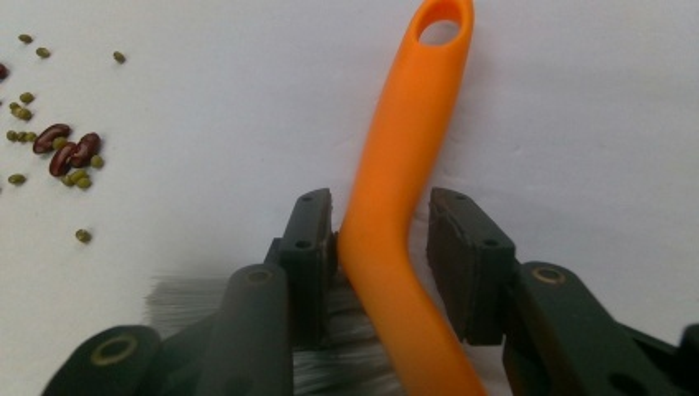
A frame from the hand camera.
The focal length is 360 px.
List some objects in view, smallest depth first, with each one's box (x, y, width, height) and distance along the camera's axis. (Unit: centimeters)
red kidney bean: [49, 142, 28, 35]; 14.1 cm
red kidney bean: [69, 132, 32, 36]; 14.3 cm
red kidney bean: [33, 124, 38, 29]; 14.7 cm

